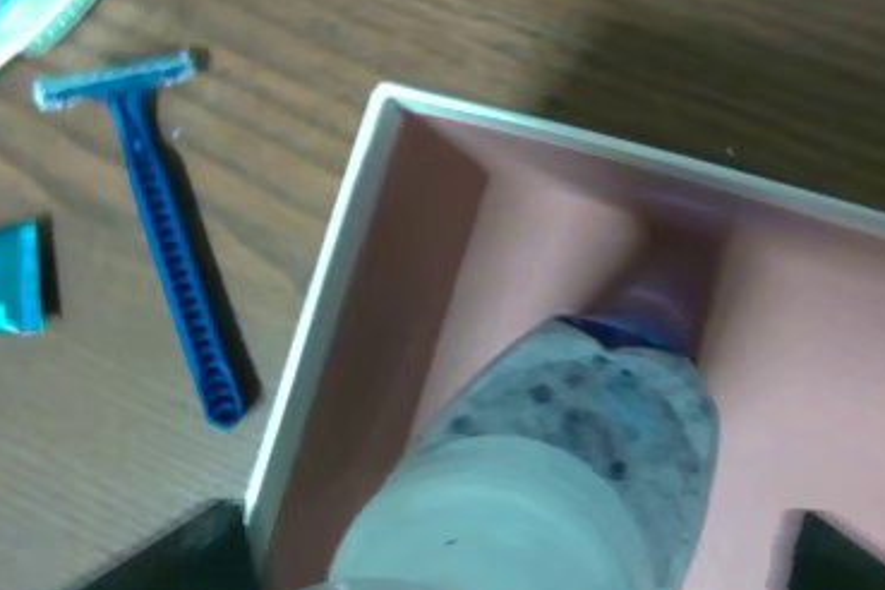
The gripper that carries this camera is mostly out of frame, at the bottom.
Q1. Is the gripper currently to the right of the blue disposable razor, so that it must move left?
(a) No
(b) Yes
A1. (b) Yes

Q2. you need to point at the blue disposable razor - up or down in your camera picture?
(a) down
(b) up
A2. (b) up

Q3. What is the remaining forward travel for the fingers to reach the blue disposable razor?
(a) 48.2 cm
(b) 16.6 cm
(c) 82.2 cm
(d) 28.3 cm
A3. (b) 16.6 cm

